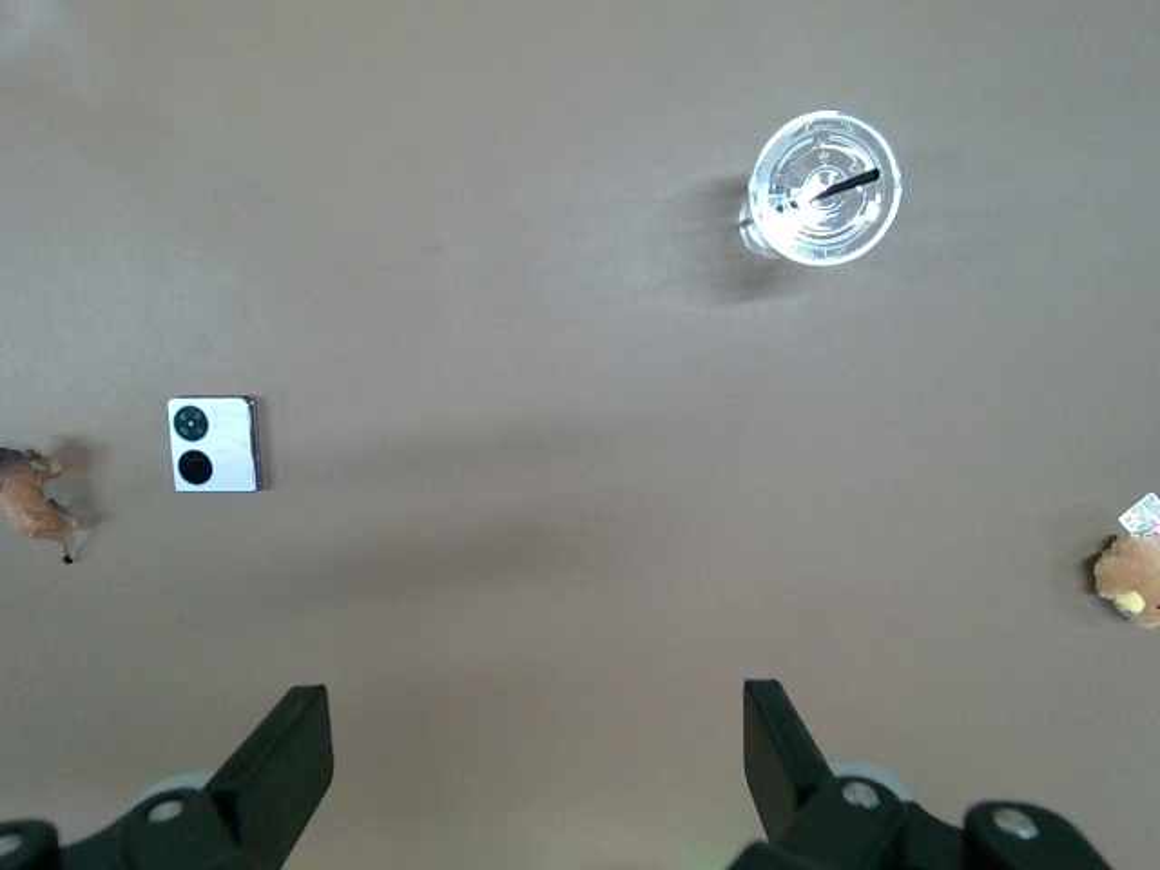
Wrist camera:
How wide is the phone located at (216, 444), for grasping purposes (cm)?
8.1cm
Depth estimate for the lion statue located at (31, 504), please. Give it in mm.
623mm
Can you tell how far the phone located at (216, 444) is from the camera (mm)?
623mm
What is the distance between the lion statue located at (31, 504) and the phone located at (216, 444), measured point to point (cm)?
17.5cm
